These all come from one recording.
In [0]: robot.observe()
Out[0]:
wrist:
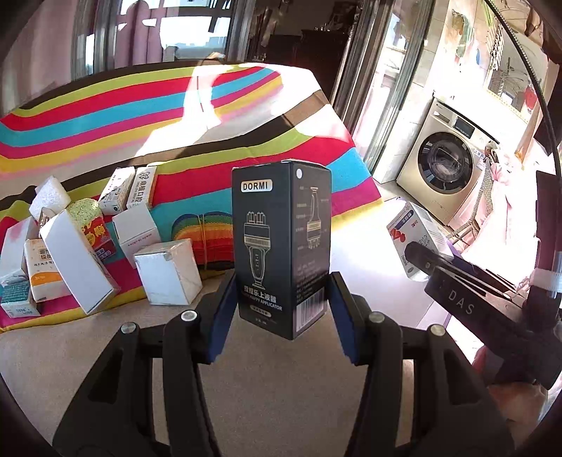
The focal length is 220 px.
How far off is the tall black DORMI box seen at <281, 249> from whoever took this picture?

93 mm

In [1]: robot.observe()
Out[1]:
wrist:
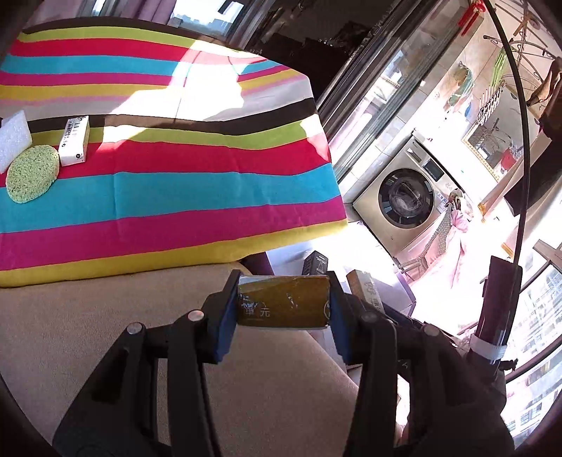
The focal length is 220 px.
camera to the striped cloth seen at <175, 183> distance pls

222 mm

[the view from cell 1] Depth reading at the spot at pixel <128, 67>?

287 mm

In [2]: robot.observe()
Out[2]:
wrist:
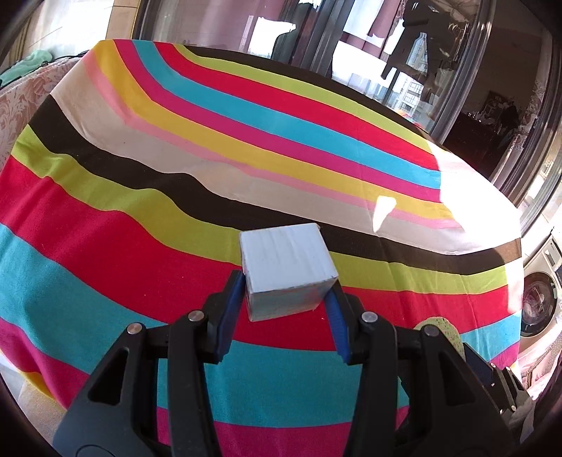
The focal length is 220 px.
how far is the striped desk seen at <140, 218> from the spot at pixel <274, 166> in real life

205 mm

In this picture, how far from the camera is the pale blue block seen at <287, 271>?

90 mm

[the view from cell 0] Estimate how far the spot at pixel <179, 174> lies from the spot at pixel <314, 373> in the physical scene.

299 mm

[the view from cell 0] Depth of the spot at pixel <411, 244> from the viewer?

162 mm

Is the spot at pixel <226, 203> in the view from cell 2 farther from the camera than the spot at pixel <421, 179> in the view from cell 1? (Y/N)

N

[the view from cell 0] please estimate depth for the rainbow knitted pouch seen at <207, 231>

187 mm

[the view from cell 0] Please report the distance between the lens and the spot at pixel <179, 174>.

291 mm

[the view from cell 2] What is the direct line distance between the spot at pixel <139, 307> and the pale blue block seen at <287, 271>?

118 mm

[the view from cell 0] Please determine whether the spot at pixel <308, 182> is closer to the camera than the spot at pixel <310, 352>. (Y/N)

Y

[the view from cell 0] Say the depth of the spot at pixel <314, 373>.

132 mm

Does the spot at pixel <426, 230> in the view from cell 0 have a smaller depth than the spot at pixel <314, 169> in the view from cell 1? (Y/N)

Y

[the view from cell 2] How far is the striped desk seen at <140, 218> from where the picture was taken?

150 mm

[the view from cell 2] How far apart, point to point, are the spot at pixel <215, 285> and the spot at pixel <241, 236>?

83 mm

